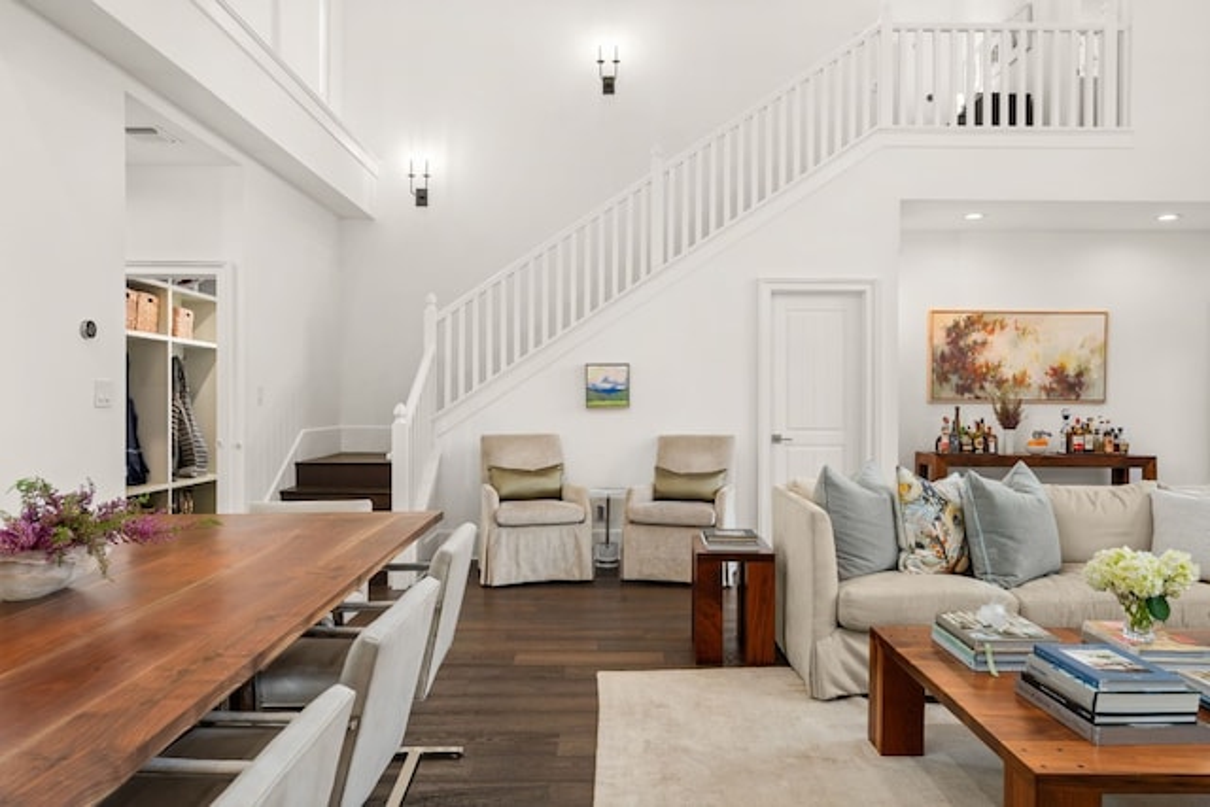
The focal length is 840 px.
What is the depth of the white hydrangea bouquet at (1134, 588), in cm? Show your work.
Opposite edges: (1083, 574), (1198, 574)
Physical span ≈ 34.0 cm
Span in the image = 1198 − 1083 = 115 px
Distance = focal length × physical span / span in the image = 840 × 34.0 / 115 = 248.3 cm
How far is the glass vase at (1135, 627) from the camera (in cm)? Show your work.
Opposite edges: (1137, 598), (1137, 644)
Physical span ≈ 13.9 cm
Span in the image = 644 − 598 = 46 px
Distance = focal length × physical span / span in the image = 840 × 13.9 / 46 = 253.8 cm
